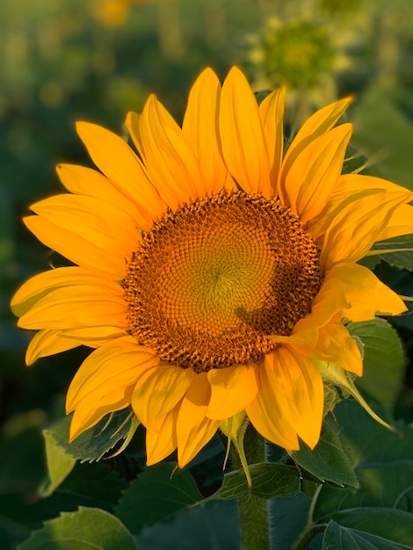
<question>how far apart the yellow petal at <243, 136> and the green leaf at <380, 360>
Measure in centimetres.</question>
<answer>13.9 centimeters</answer>
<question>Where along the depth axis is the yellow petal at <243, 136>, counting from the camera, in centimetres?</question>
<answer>65.4 centimeters</answer>
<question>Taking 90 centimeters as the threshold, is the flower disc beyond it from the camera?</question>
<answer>no</answer>
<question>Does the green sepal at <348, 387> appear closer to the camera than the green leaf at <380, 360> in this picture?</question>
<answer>yes</answer>
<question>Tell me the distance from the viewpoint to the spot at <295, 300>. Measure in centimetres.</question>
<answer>63.5 centimeters</answer>
